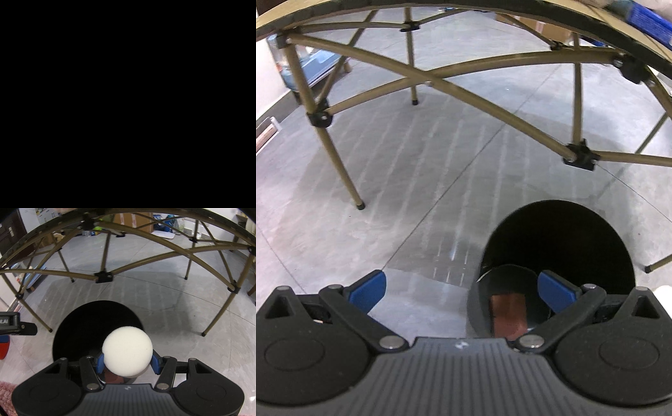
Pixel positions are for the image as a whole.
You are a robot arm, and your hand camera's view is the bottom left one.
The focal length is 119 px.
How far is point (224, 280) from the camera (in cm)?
22.4
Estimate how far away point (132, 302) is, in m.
0.634
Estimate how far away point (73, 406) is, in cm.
3.8
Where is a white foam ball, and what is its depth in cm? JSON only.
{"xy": [127, 351], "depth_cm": 11.1}
